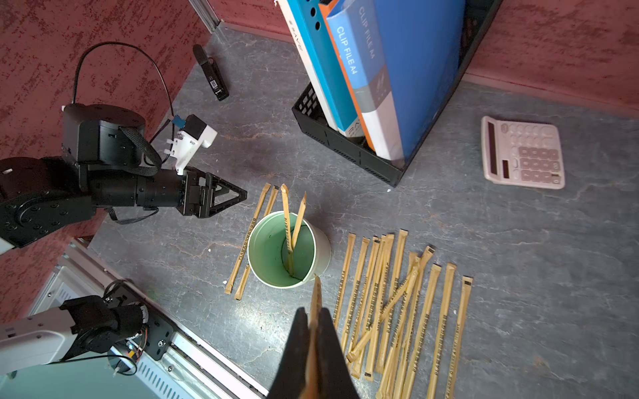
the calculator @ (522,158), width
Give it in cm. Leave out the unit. 14.5
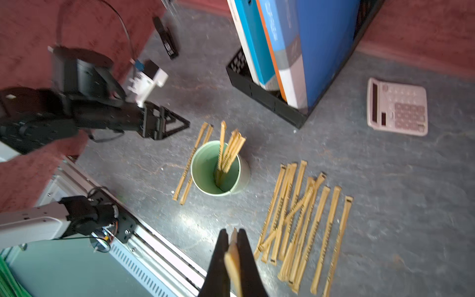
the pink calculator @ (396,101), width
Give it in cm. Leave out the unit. 14.6
